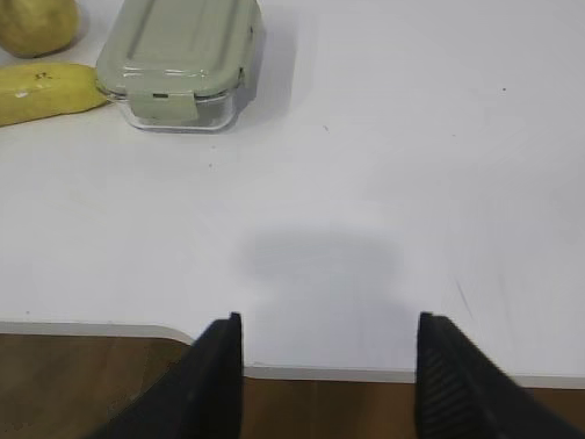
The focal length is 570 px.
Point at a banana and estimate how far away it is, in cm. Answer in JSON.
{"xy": [22, 95], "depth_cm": 42.6}
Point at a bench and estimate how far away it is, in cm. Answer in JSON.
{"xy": [517, 151], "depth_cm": 43.2}
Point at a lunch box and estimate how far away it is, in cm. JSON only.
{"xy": [180, 48], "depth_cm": 39.4}
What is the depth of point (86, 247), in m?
0.378
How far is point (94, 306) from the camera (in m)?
0.351
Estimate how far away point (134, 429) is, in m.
0.077
